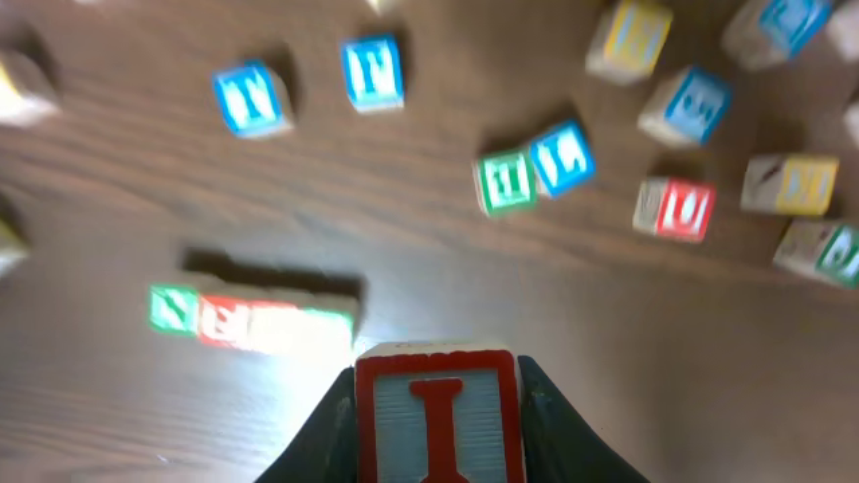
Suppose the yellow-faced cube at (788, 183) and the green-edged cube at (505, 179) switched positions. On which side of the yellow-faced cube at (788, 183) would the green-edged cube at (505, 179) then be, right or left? right
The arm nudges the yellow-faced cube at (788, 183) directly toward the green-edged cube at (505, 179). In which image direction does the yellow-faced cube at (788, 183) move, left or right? left
